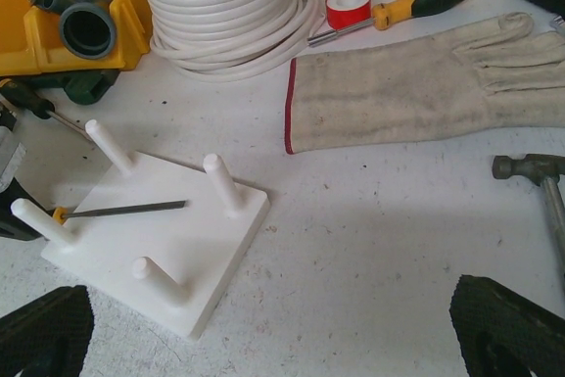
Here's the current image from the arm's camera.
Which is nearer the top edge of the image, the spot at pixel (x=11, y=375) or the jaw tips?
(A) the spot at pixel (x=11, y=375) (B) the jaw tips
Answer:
(B)
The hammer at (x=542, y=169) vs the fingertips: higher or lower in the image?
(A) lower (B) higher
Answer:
(B)
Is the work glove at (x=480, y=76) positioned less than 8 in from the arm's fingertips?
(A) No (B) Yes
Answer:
(A)
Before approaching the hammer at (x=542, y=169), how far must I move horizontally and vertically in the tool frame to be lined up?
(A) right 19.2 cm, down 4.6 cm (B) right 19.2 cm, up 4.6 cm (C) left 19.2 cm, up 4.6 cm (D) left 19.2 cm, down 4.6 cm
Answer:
(A)
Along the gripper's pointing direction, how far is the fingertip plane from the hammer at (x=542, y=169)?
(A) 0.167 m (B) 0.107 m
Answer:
(A)
